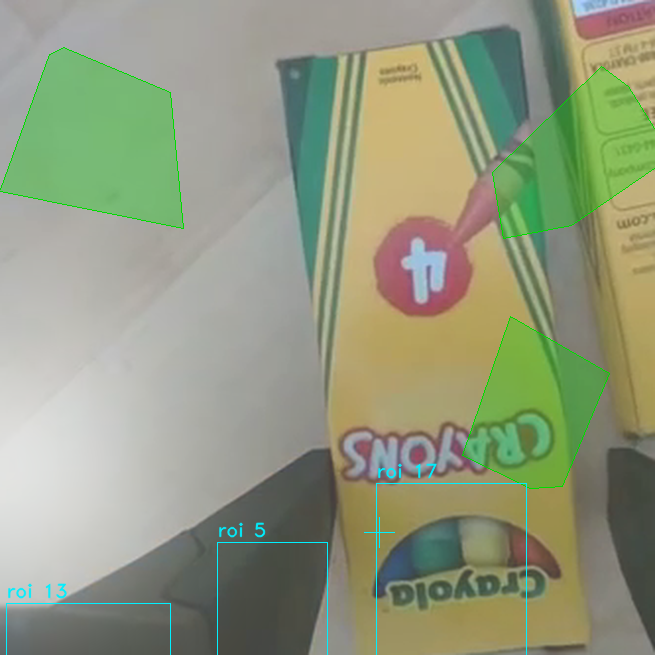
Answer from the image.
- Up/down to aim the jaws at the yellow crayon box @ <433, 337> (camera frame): up
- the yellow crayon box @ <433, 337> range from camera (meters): 0.094
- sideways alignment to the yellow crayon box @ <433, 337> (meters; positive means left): 0.006
